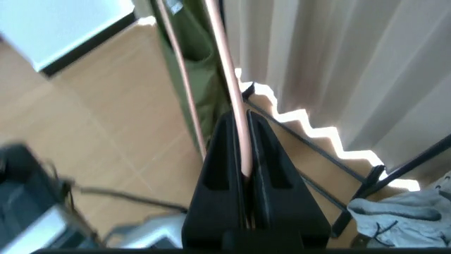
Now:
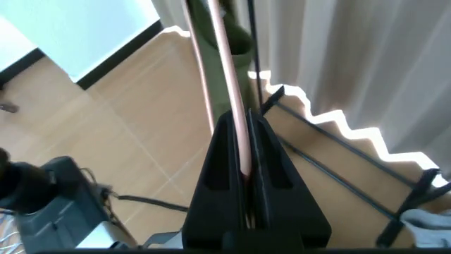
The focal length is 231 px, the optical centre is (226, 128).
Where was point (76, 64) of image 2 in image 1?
[38, 50]
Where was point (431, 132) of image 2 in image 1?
[379, 133]
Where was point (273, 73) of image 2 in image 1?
[243, 70]
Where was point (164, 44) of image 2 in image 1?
[138, 36]
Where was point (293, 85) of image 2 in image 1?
[262, 83]
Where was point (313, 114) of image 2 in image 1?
[279, 113]
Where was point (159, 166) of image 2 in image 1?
[126, 159]
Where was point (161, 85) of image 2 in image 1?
[133, 77]
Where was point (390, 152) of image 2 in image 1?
[345, 150]
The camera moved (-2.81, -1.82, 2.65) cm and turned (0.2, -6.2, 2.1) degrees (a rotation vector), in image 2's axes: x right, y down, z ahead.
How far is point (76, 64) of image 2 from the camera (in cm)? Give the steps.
Match in image 1: (38, 50)
Lens distortion: too large to triangulate
Estimated depth: about 168.1 cm
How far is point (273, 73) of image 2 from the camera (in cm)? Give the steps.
Match in image 1: (243, 70)
Lens distortion: small
With the camera's turn undone = (243, 70) rotated by (-0.2, 6.2, -2.1) degrees = (266, 69)
Shift in x = 266 - 273 = -7 px, too small to triangulate
Estimated depth: about 123.7 cm
